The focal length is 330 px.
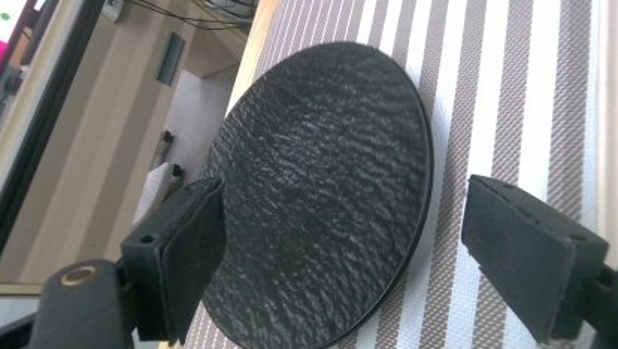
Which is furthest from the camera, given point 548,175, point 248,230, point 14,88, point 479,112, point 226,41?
point 226,41

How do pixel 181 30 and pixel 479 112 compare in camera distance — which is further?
pixel 181 30

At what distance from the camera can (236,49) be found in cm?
159.8

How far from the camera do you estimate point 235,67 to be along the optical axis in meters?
1.68

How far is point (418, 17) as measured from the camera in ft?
0.69

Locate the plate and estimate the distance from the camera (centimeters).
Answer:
(323, 199), 20.6 centimeters

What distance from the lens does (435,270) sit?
0.16m

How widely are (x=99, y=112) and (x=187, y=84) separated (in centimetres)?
101.3

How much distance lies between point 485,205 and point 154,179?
179.5 cm

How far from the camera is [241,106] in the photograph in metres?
0.28

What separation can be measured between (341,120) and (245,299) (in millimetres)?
133

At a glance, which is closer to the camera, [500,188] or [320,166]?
[500,188]

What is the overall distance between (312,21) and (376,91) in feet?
0.45

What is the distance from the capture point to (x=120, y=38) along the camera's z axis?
1.14 meters

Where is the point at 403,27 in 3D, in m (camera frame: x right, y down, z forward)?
(0.064, -0.099, 0.216)

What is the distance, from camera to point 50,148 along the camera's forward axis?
995mm

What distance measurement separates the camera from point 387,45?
0.724 feet

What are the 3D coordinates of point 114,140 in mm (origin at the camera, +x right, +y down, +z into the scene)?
(-685, -118, 1136)
